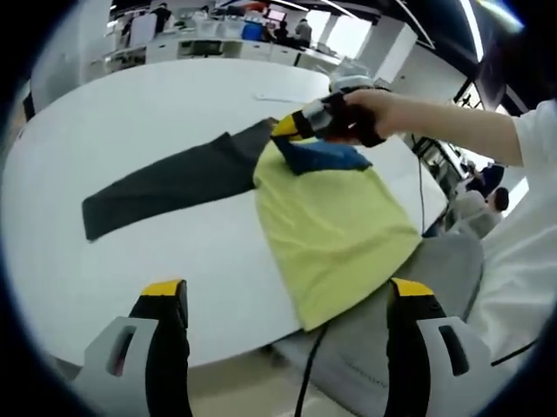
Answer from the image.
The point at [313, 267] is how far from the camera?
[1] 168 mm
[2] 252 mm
2
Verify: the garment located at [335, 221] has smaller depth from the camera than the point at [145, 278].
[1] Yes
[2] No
2
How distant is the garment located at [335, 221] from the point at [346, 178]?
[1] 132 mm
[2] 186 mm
1
